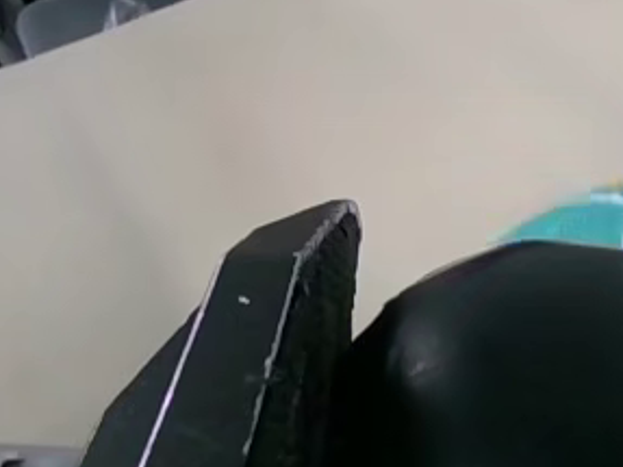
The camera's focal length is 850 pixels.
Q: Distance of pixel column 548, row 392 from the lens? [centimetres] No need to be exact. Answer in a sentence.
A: Pixel column 548, row 392 is at a depth of 7 centimetres.
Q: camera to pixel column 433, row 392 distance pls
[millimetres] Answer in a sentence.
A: Along the camera's viewing axis, pixel column 433, row 392 is 74 millimetres out.
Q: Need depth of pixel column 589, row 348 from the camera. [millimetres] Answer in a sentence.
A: From the lens, pixel column 589, row 348 is about 73 millimetres away.
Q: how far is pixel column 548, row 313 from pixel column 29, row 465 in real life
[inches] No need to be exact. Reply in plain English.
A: Straight-line distance, pixel column 29, row 465 to pixel column 548, row 313: 12 inches.
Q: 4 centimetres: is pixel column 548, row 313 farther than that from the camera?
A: yes
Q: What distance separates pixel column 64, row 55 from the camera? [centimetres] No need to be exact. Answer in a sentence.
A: Looking through the camera, pixel column 64, row 55 is about 76 centimetres away.
